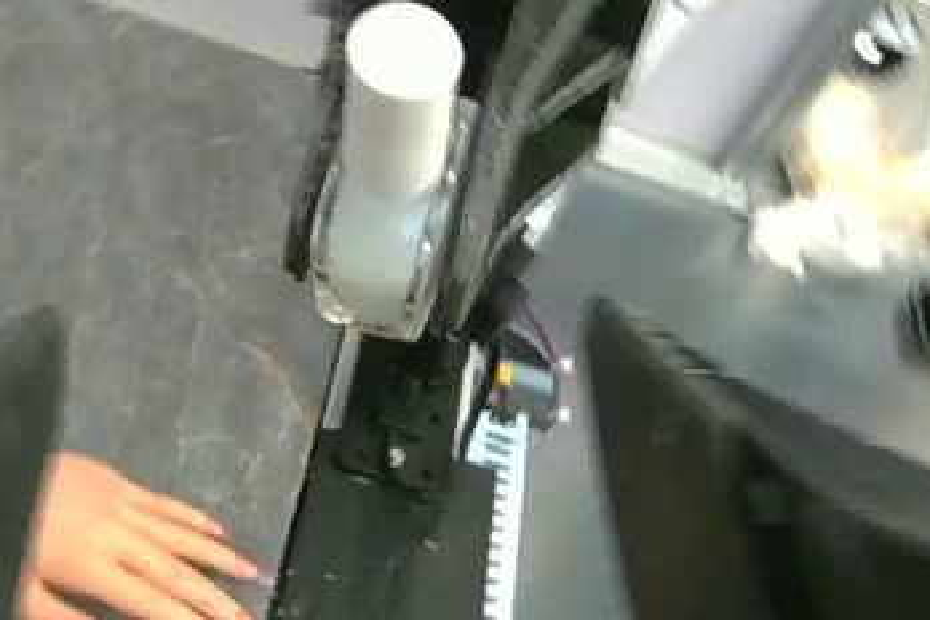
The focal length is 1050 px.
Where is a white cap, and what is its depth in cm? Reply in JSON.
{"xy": [402, 44], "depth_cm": 14.7}
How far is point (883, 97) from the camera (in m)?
0.895
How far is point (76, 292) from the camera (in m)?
0.659
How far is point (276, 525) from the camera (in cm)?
58.9
